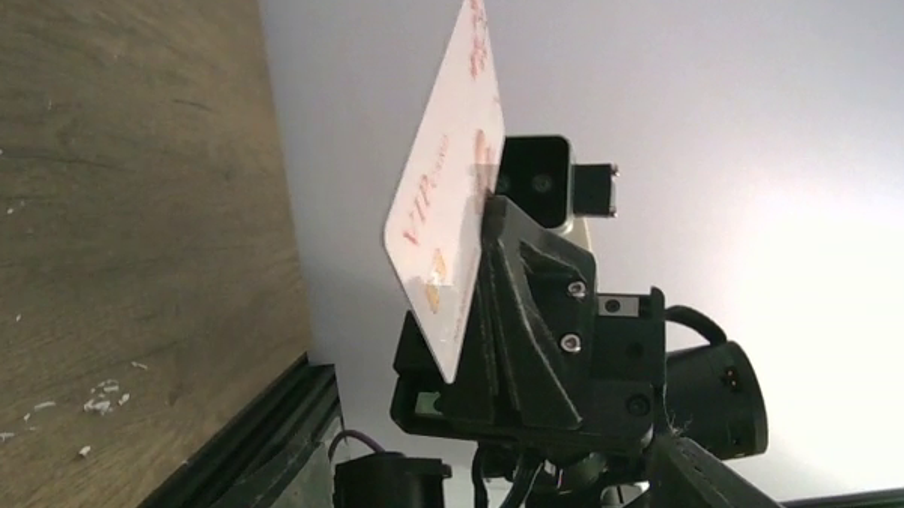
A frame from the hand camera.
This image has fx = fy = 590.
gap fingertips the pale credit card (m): 0.048
